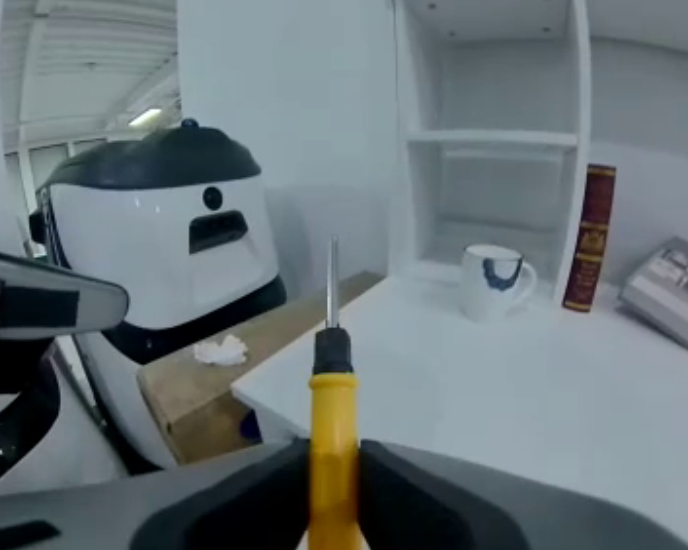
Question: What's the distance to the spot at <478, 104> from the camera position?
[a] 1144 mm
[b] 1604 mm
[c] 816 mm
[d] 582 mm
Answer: d

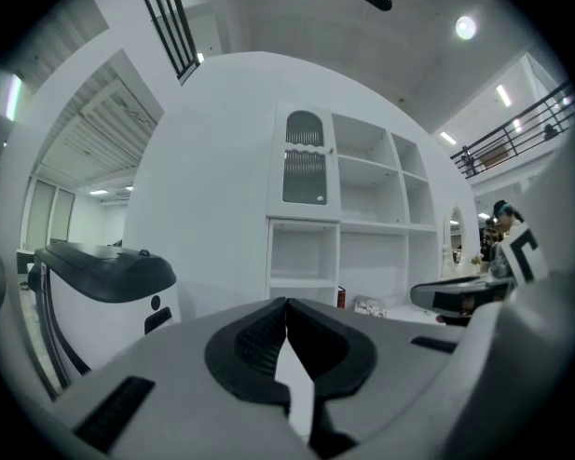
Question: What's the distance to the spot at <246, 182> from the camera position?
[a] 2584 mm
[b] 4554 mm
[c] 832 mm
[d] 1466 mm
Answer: c

